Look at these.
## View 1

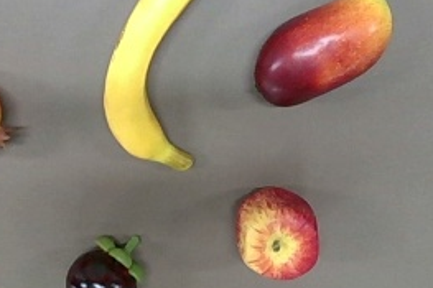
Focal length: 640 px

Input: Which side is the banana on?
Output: left
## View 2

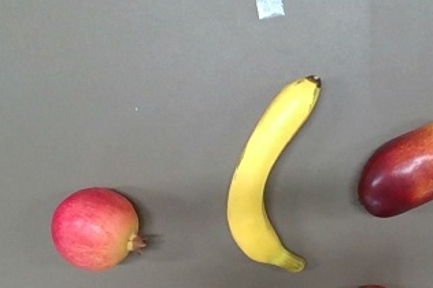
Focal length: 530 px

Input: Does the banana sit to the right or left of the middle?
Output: right
